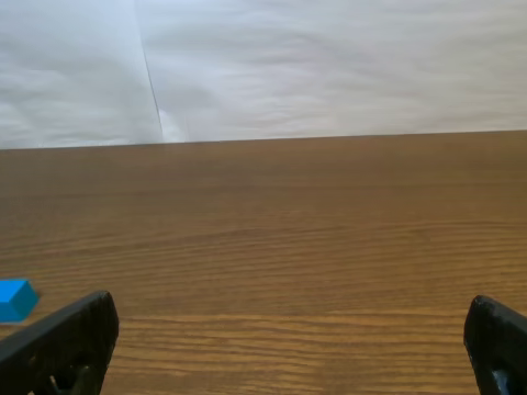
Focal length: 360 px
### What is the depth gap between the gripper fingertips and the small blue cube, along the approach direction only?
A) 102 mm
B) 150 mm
B) 150 mm

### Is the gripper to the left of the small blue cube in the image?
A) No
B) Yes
A) No

